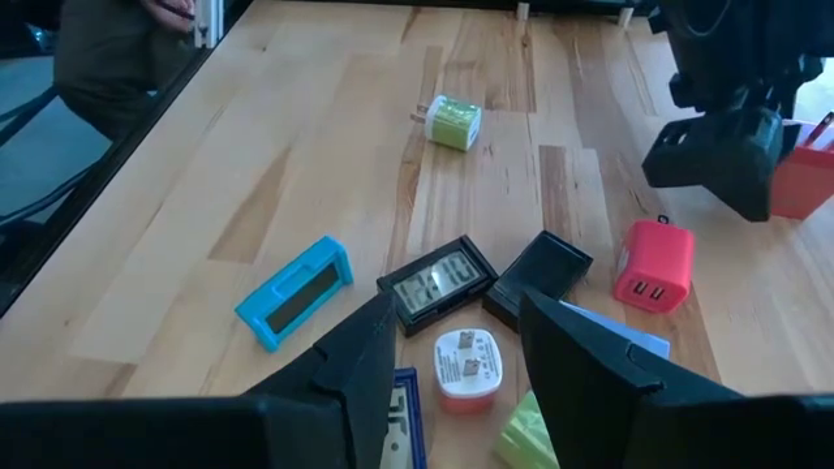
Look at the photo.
Query: Would it be wrong to deny that the pink charger is to the left of the red plug block @ [658, 246], from the camera's perspective?
Result: yes
Query: If I poke the left side of the red plug block @ [658, 246], as seen in the image, does it move closer to the pink charger?
Result: no
